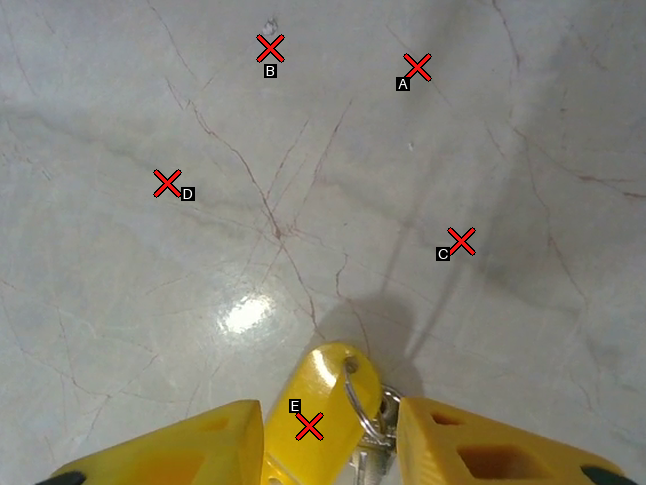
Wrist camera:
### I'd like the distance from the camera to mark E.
4.2 in

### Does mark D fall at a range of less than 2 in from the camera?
No

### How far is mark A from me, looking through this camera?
4.1 in

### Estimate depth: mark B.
4.7 in

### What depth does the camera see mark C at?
3.9 in

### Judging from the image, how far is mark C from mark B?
2.7 in

